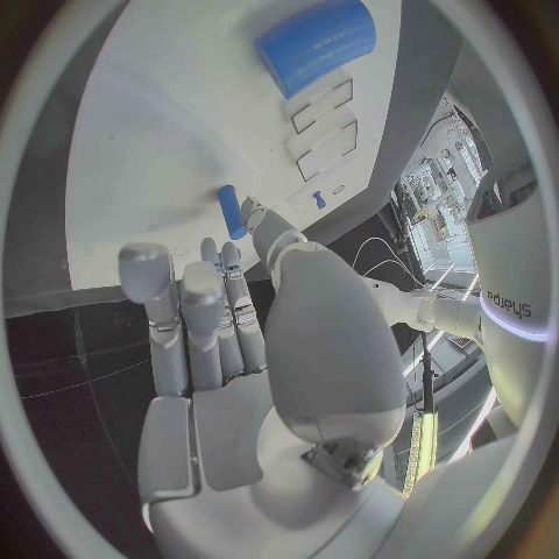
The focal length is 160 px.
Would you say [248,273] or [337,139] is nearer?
[337,139]

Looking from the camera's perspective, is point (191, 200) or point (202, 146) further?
point (191, 200)

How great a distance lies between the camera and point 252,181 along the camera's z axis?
0.500 ft

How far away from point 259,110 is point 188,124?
0.050m

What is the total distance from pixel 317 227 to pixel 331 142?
296mm

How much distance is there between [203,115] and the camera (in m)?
0.074

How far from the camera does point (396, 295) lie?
381 mm

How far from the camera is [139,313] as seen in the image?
1.925 ft

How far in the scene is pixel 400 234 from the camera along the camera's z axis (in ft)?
2.000

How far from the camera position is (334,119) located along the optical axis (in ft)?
0.331

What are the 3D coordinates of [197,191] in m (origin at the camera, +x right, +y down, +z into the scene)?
(-0.072, -0.065, 0.127)

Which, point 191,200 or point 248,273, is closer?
point 191,200

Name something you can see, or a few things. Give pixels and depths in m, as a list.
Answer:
- board [151, 141]: 0.067 m

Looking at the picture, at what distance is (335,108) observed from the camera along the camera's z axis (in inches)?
3.67

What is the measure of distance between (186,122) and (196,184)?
5.1cm

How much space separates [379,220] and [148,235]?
2.838ft

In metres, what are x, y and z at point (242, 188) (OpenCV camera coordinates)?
(-0.034, -0.078, 0.155)

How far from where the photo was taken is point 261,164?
0.452 feet
